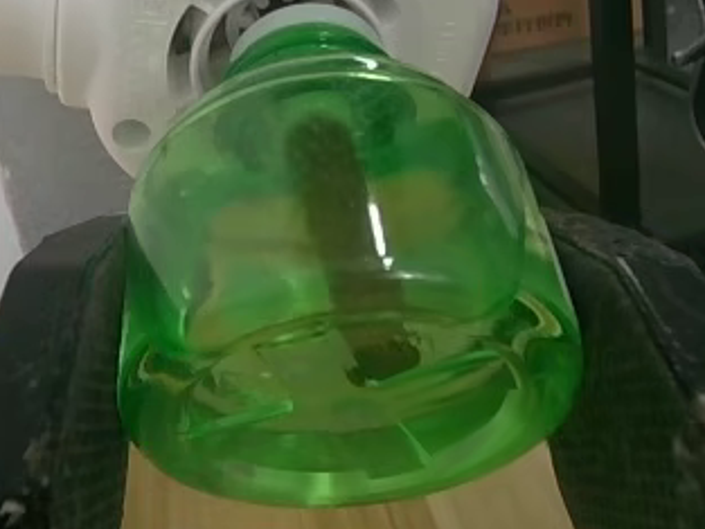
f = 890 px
1. I need to know which of the surface at (248,77) and the surface at (438,14) is farther from the camera.
The surface at (438,14)
2. Determine the distance from the surface at (248,77) to the surface at (438,14).
4.3 cm
3. distance from camera to the surface at (260,415)?
8.2 cm
4. In three-dimensional space, how far apart are the surface at (433,361) and the surface at (357,151)?
2.0 cm
5. In this picture, how far from the camera is the surface at (197,118)?
8.8 cm
